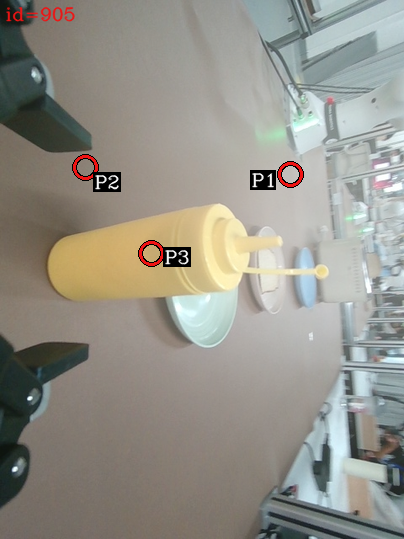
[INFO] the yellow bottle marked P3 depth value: 0.22 metres
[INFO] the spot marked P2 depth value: 0.33 metres
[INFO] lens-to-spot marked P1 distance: 1.06 metres
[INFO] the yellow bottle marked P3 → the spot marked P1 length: 0.95 metres
